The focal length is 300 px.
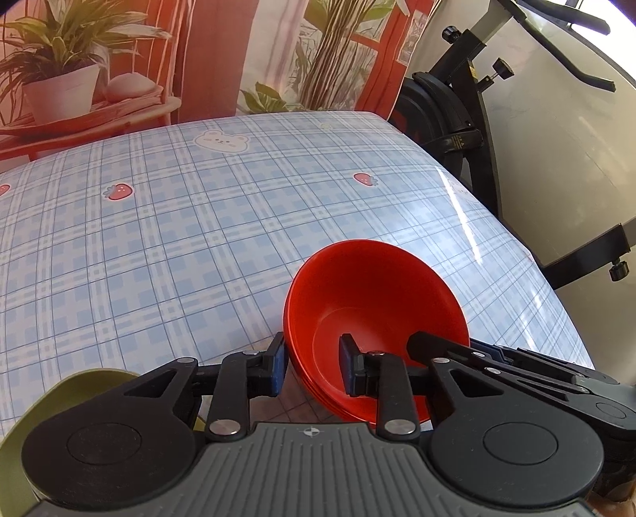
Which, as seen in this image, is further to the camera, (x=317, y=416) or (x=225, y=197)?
(x=225, y=197)

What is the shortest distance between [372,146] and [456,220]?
0.15 meters

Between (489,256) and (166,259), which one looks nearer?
(166,259)

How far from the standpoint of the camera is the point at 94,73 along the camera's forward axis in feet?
0.89

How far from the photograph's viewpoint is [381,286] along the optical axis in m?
0.20

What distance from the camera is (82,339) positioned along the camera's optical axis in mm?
143

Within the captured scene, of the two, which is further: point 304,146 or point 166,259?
point 304,146

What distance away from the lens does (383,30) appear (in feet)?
1.43

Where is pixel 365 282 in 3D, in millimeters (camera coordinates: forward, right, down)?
(200, 35, 8)

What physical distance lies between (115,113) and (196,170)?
0.27 meters

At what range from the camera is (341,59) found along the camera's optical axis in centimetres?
47.2

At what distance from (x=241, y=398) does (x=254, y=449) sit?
0.81 inches

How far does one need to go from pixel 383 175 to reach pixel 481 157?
425 mm

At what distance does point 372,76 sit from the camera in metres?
0.53

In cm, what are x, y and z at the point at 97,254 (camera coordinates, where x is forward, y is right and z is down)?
(18.0, -15.9, -1.1)

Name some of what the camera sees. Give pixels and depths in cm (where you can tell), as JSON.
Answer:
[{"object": "exercise bike", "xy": [469, 107], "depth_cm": 55.7}, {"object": "green plate", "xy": [48, 402]}, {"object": "table", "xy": [159, 223], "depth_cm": 21.3}]

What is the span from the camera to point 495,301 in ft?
0.86

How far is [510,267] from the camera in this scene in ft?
1.01
